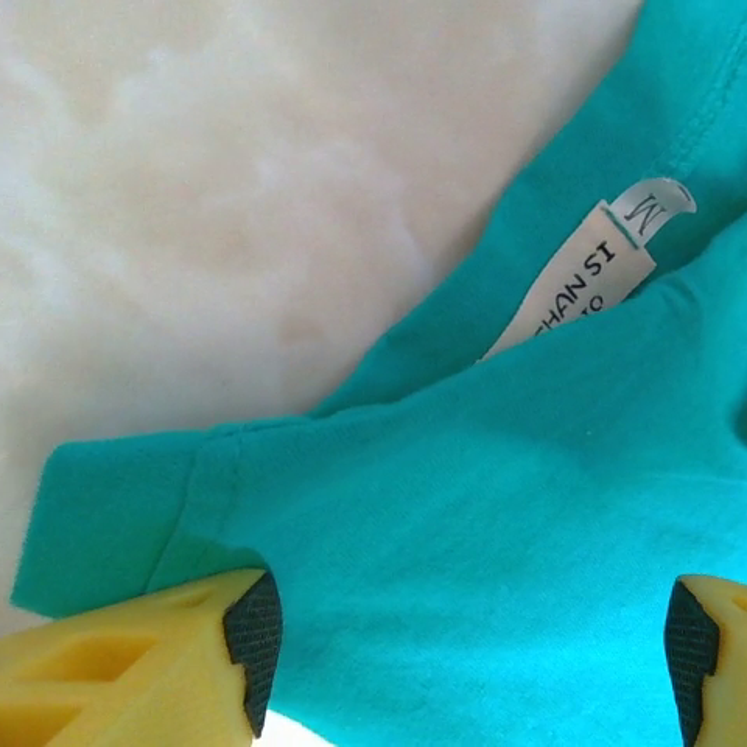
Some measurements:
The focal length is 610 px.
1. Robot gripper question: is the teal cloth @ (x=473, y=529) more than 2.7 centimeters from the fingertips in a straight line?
No
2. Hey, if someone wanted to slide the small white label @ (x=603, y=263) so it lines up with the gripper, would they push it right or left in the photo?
Left
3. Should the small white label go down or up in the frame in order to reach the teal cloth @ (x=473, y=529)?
Down
